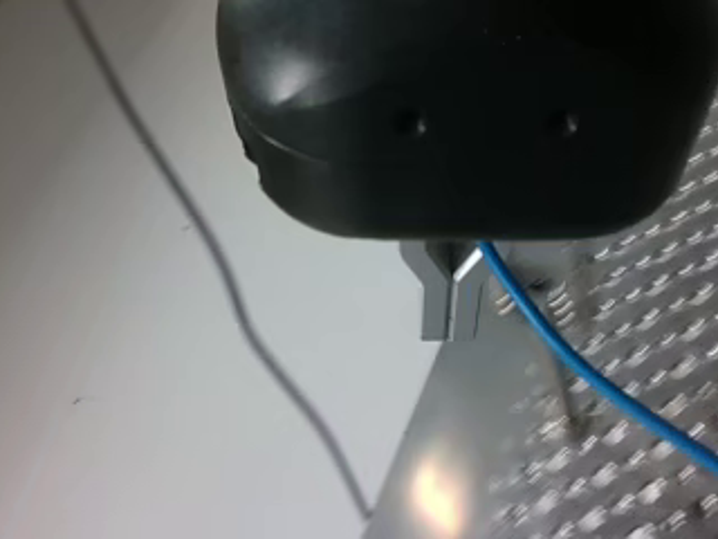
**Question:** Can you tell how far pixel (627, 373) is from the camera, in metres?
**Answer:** Roughly 0.308 metres

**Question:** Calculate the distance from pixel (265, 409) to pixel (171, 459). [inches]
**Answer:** Roughly 2.4 inches

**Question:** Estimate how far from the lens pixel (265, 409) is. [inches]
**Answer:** Roughly 15.2 inches

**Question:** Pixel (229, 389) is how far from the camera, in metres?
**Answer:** Roughly 0.403 metres

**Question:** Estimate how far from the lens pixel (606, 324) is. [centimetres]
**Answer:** Roughly 32.4 centimetres

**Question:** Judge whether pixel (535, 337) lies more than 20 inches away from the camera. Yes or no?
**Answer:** No

